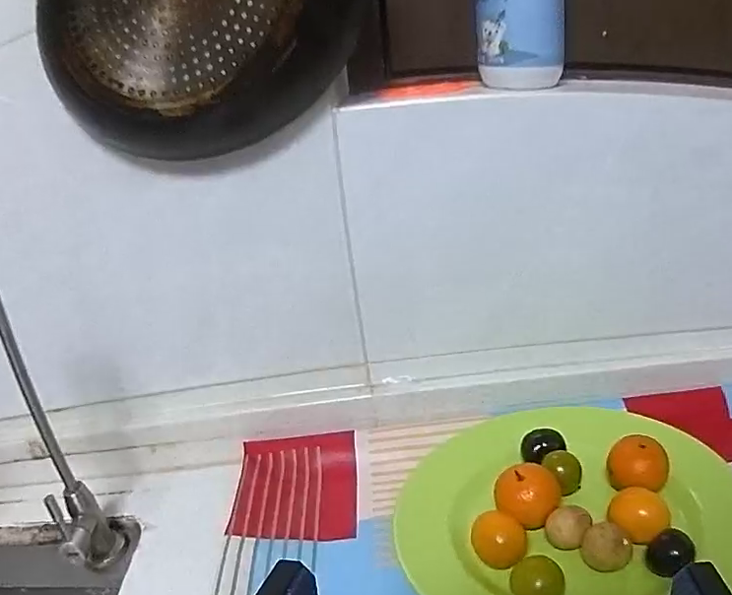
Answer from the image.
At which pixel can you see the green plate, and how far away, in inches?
x=717, y=533, 11.1 in
